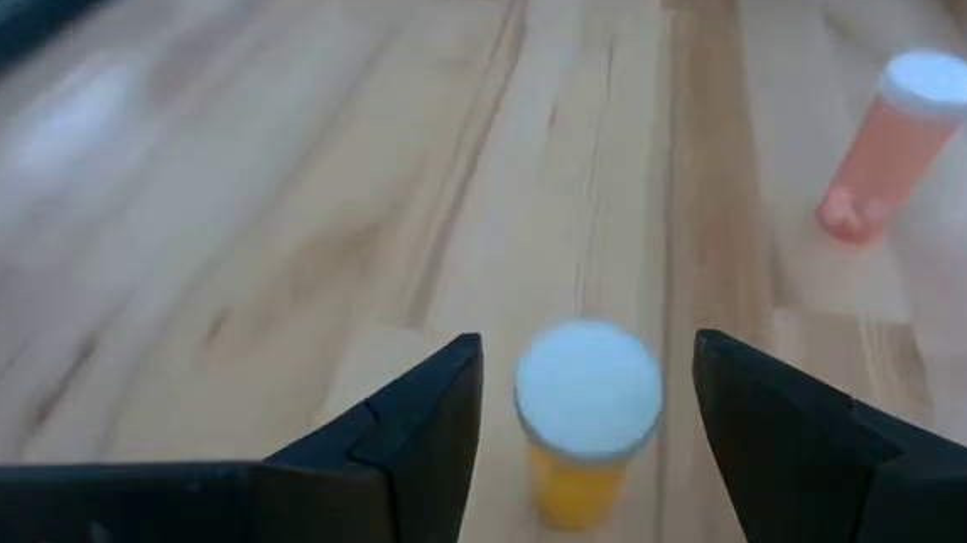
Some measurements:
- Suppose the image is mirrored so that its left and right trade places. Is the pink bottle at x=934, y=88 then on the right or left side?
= left
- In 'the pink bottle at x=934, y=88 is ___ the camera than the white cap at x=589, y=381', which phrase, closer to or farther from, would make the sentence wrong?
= closer to
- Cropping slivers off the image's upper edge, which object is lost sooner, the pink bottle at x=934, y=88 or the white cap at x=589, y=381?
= the pink bottle
